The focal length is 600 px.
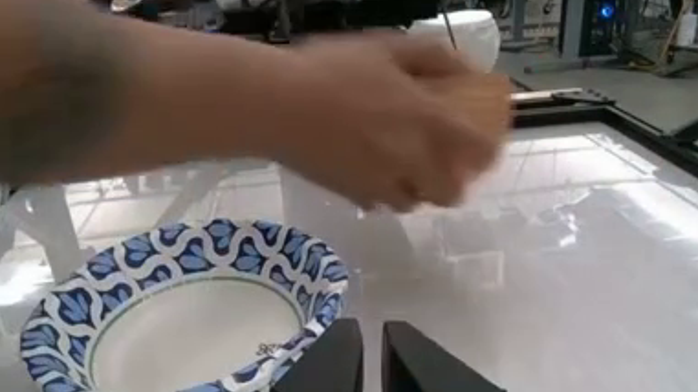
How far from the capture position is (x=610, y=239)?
1.733 ft

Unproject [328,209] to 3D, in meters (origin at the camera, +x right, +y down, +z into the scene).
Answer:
(-0.022, 0.015, 0.618)

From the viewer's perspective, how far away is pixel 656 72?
4.981 meters

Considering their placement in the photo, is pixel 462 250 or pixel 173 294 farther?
pixel 462 250

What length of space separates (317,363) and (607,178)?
0.641 meters

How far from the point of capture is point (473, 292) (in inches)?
17.97

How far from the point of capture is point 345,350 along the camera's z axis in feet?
0.294

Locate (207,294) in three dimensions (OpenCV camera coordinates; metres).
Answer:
(-0.103, 0.071, 0.423)

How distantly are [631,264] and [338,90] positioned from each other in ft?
0.974

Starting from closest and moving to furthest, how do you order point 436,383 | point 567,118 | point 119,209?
1. point 436,383
2. point 119,209
3. point 567,118

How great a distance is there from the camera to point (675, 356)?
37.6 cm

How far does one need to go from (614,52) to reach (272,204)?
5.660 meters

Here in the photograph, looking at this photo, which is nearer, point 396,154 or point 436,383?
point 436,383

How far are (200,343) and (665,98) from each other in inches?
180.94

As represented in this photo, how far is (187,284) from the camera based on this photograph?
43.3 cm

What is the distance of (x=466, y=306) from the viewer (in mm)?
437

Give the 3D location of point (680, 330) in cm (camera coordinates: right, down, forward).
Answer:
(22.0, 9.0, 40.3)

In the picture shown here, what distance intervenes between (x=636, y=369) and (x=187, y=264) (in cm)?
31.1

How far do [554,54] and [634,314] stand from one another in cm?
587.9

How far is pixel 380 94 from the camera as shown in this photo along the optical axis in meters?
0.353

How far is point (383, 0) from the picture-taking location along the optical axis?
1.212 m

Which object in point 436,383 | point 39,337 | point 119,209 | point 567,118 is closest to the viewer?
point 436,383

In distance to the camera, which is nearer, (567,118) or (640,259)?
(640,259)
